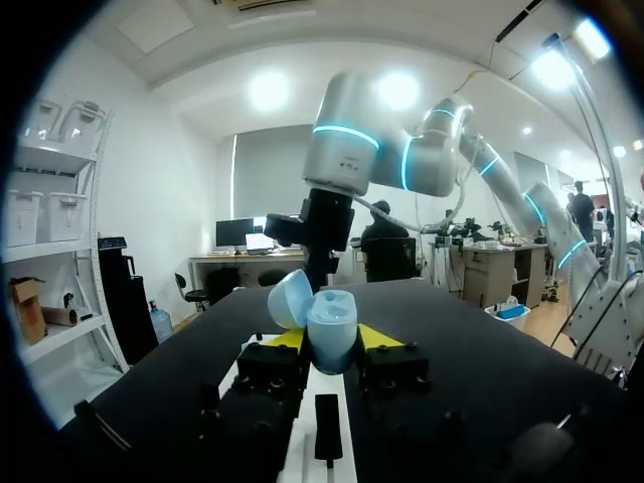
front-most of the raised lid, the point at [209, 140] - the raised lid
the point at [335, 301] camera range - 0.12m
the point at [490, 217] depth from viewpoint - 2.64m
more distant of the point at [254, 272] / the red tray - not in frame
